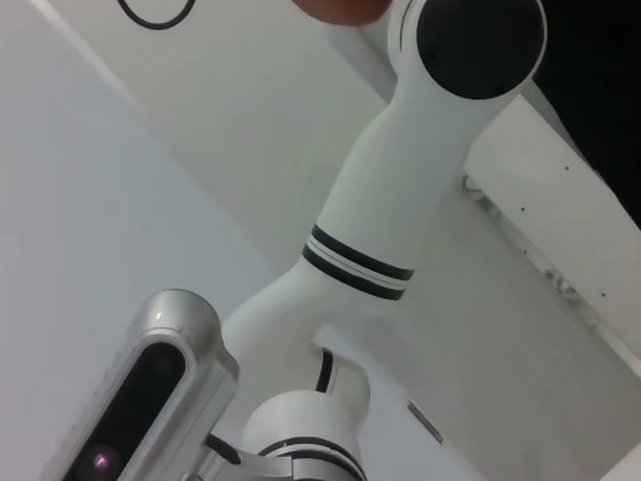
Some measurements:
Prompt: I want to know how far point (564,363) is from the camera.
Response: 1.96 m.

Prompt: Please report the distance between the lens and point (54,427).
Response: 0.74 m.

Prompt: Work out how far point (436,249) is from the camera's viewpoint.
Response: 1.93 m.

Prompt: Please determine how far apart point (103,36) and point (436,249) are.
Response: 0.86 m.

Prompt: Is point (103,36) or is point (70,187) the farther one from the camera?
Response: Point (103,36).

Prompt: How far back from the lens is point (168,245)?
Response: 0.73 m.

